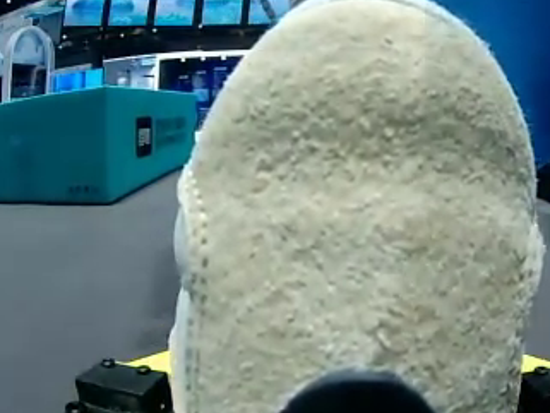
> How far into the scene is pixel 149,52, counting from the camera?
492.7 centimetres
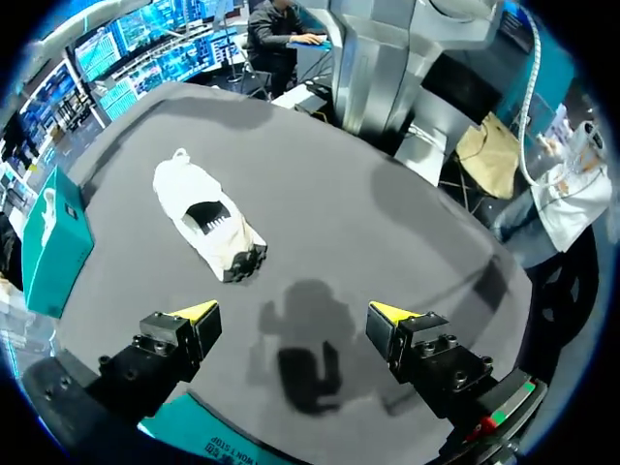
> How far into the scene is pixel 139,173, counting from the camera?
38.2 centimetres
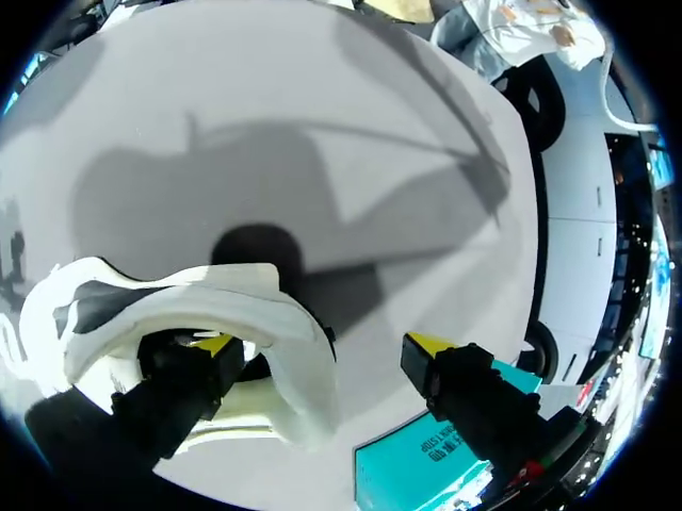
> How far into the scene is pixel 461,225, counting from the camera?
26.1 centimetres
